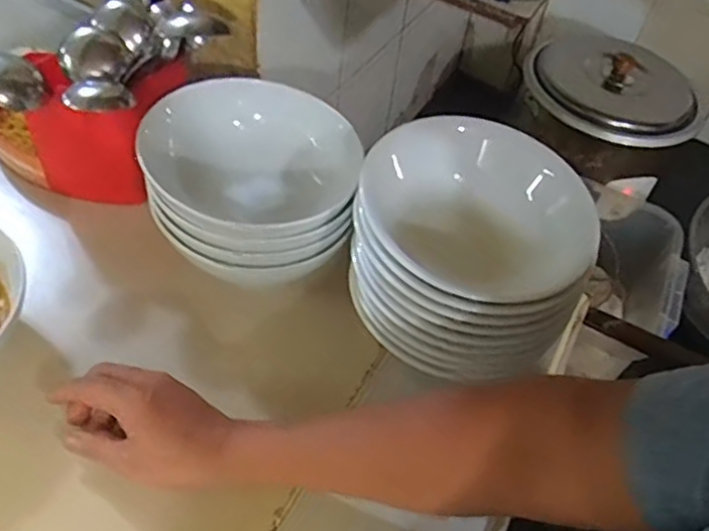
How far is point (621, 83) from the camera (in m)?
1.046
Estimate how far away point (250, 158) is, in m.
0.566
